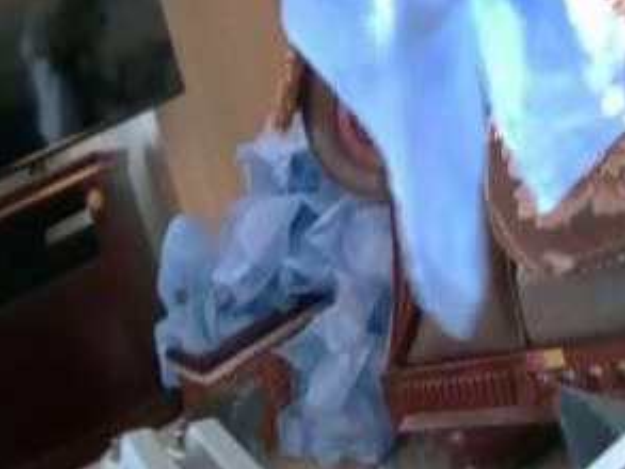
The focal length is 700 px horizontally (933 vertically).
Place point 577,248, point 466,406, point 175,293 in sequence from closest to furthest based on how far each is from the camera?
point 577,248, point 466,406, point 175,293

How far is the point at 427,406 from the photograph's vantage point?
3.538ft

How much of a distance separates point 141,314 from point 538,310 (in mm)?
1560

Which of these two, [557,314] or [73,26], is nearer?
[557,314]

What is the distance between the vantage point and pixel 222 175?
263.6cm

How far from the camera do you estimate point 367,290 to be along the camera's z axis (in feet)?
4.57

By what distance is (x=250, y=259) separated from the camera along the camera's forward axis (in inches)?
60.44

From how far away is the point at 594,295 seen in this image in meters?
0.88

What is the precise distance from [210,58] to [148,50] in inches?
15.07

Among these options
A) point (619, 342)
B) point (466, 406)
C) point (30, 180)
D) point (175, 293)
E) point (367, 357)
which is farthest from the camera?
point (30, 180)

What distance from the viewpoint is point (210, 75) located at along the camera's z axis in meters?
2.63

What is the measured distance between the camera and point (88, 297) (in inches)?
86.25

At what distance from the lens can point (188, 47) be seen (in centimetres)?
256.7

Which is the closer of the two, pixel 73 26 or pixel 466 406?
pixel 466 406

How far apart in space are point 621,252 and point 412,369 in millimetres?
403

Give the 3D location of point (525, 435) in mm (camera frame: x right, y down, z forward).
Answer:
(334, 235, 1075)

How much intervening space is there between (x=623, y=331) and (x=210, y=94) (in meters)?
1.98

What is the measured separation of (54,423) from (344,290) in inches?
46.43

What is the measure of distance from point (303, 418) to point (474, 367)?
20.14 inches

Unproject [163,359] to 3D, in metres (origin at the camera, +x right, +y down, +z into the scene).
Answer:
(-0.377, 0.236, 1.824)

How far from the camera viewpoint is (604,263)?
79.8 cm

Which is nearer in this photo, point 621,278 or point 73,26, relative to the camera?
point 621,278

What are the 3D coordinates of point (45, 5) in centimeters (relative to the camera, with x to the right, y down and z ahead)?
(-83.7, -54.5, 222.3)
